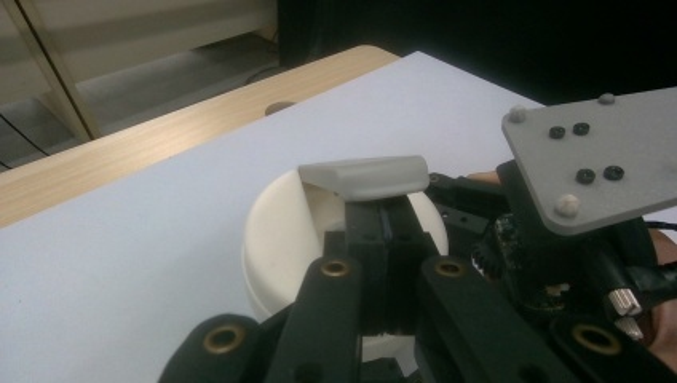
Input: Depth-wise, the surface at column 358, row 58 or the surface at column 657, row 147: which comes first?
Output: the surface at column 657, row 147
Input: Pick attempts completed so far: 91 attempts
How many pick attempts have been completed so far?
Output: So far, 91 attempts have been completed.
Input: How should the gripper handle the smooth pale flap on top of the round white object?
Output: Grip gently, move it slowly
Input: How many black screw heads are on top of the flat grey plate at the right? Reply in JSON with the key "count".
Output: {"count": 4}
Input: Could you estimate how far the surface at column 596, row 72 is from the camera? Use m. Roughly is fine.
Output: ~0.68 m
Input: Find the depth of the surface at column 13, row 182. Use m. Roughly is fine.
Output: ~0.32 m
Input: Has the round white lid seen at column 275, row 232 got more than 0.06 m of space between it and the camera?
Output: yep
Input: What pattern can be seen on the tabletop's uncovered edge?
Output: Light wood grain
